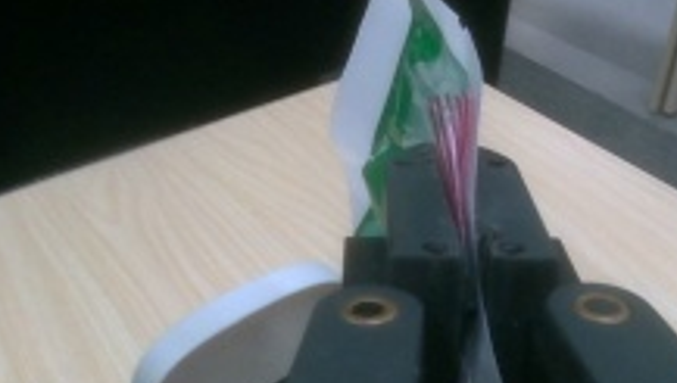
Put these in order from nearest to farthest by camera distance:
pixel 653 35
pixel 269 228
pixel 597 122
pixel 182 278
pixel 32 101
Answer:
pixel 182 278, pixel 269 228, pixel 32 101, pixel 597 122, pixel 653 35

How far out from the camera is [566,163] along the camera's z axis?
53.7 centimetres

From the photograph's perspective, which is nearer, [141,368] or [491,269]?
[491,269]

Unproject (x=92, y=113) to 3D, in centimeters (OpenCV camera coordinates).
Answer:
(-29.4, -9.4, 82.7)

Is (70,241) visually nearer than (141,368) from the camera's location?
No

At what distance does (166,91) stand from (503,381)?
33.37 inches

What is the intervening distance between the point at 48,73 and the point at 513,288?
78.4 centimetres

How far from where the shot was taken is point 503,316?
8.0 centimetres

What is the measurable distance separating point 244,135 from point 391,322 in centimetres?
51.1

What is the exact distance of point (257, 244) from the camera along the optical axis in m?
0.467

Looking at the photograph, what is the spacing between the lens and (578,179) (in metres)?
0.519

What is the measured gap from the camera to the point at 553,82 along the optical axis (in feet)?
6.429

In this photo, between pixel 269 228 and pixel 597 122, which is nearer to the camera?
pixel 269 228

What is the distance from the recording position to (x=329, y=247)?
1.519 ft

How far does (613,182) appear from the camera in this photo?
0.516 metres

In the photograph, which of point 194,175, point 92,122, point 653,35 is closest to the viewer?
point 194,175

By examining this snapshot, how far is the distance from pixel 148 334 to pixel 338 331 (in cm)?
36.4

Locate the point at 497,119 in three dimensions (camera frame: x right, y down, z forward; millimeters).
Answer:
(141, -63, 586)

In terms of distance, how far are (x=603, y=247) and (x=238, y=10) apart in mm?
597

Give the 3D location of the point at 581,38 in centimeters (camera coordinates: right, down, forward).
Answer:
(81.0, -50.7, 217.9)

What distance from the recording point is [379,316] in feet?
0.238

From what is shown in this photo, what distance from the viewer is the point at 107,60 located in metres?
0.807

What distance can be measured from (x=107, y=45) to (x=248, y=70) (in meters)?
0.205
